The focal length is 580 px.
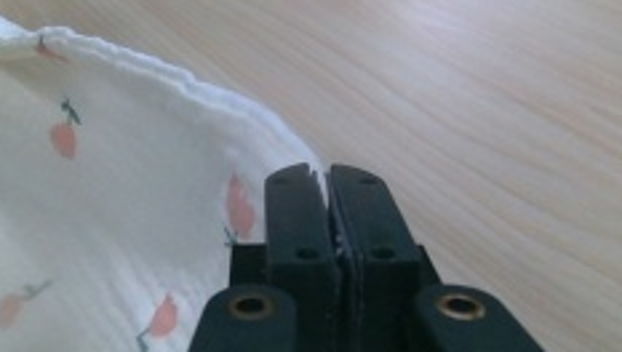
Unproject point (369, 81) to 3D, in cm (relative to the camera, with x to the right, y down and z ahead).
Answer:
(3.0, -4.9, 30.7)

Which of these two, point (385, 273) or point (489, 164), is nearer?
point (385, 273)

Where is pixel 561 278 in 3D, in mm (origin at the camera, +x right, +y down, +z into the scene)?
(95, 39, 227)

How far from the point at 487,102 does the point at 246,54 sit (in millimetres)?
132

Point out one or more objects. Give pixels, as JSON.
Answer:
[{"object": "cloth", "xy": [105, 166]}]

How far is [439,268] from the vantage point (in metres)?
0.233

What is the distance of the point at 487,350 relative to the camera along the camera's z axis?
0.204 ft

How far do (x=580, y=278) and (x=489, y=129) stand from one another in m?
0.083

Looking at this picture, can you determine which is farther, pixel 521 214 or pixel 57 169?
pixel 521 214

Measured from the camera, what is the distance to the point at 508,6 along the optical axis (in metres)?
0.339

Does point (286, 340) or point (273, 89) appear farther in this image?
point (273, 89)

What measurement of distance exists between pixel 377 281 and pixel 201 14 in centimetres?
31.3

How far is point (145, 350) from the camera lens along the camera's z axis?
0.213 meters

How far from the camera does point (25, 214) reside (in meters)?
0.253

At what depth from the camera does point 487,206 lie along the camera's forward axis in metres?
0.250

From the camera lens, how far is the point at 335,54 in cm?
32.3

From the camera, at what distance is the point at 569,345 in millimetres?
210

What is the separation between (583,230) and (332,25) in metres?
0.178
